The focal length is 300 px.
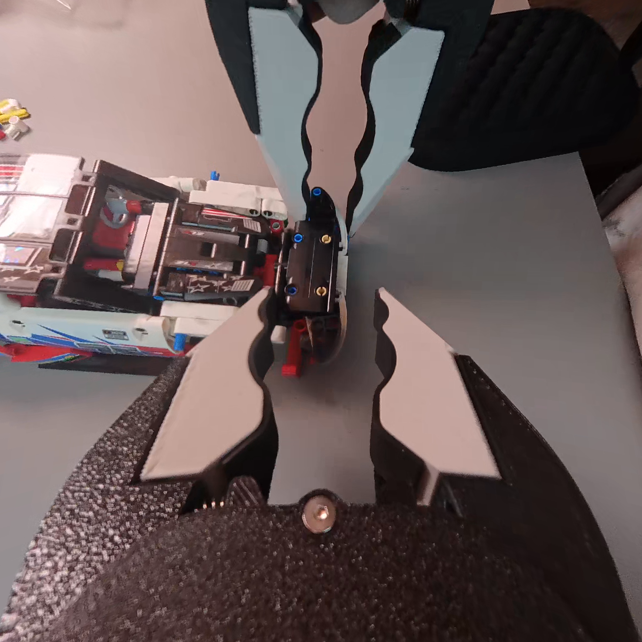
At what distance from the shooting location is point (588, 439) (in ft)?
0.538

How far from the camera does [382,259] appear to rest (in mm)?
202

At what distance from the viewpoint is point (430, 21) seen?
4.03 inches

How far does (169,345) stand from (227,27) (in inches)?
5.32

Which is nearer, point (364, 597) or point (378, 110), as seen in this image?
point (364, 597)

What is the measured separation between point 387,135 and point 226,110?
0.179 metres

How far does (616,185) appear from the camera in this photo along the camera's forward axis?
8.62 inches

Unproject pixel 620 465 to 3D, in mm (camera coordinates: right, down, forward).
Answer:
(166, 80, 159)

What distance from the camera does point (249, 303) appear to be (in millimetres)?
121

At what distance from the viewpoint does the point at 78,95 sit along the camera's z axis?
0.258 metres

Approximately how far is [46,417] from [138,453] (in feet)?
0.584

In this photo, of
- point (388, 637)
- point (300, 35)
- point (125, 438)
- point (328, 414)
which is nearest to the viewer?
point (388, 637)

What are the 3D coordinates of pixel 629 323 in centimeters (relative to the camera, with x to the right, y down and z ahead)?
(19.3, 0.2, 18.0)

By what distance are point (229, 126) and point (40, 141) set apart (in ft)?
0.498

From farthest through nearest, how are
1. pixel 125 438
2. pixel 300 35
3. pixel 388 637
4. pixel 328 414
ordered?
pixel 328 414 > pixel 300 35 > pixel 125 438 > pixel 388 637

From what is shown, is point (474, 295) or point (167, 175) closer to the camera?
point (474, 295)

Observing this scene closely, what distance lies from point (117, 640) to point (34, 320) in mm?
165

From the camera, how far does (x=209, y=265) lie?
156 millimetres

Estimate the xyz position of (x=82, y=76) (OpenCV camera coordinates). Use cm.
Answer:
(-20.5, -21.0, 26.4)

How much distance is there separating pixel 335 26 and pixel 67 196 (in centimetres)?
26.9

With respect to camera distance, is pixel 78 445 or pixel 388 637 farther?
pixel 78 445

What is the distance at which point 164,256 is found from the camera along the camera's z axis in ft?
0.508

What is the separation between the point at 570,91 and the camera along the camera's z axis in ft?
0.675
